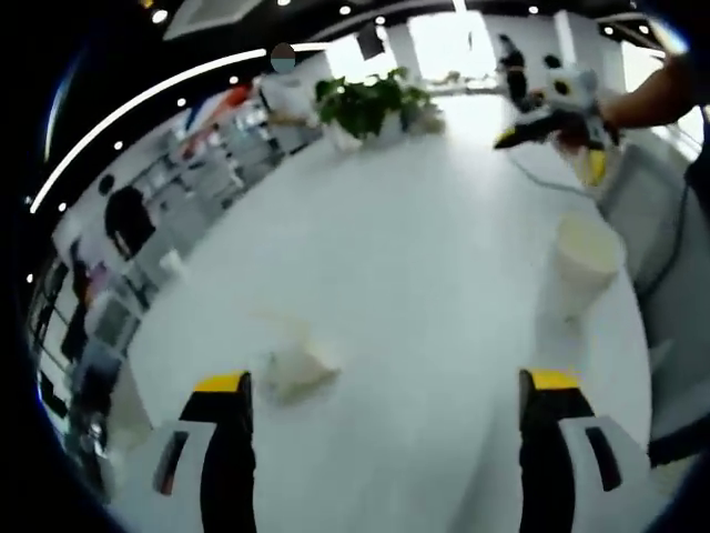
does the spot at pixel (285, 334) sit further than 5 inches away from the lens Yes
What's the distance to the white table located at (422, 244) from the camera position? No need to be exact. It's 35 centimetres away.
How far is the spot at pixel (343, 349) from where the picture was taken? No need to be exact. It's roughly 26 centimetres from the lens.
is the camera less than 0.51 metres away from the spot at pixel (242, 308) Yes
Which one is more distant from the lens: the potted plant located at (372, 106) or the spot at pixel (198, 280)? The potted plant located at (372, 106).
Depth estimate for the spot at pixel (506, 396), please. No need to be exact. About 18 centimetres from the camera.
